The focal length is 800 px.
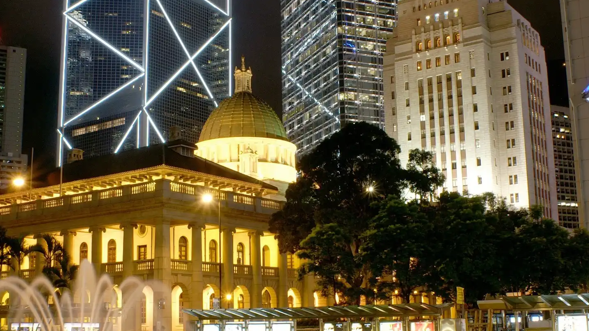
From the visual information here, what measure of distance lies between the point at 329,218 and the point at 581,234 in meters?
20.0

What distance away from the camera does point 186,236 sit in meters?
62.2

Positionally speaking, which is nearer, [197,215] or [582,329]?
[582,329]

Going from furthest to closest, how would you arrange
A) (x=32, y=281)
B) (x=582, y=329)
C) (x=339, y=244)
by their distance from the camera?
(x=32, y=281)
(x=339, y=244)
(x=582, y=329)

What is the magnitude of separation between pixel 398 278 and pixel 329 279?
4.76 m

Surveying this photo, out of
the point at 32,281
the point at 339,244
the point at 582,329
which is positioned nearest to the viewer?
the point at 582,329

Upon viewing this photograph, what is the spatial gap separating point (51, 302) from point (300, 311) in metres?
28.8

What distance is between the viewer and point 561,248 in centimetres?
5262

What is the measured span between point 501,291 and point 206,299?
2325cm

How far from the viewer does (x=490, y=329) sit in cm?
4723

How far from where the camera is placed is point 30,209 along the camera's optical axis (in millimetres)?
62834

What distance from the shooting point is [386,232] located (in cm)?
4494

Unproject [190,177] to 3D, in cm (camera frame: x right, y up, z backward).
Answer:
(-855, -95, -6560)

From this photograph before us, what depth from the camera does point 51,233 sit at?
62.0 metres

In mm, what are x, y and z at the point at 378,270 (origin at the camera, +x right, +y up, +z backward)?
(4815, -6035, -45827)

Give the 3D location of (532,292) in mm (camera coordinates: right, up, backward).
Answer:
(15484, -8307, -52331)

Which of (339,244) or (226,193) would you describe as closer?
(339,244)

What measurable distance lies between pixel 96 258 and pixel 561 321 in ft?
117

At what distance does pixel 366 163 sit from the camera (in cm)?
5090

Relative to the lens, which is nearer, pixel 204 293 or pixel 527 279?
pixel 527 279

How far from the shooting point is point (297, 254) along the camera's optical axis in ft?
167

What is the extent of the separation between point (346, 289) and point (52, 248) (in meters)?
19.5

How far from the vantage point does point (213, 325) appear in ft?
124
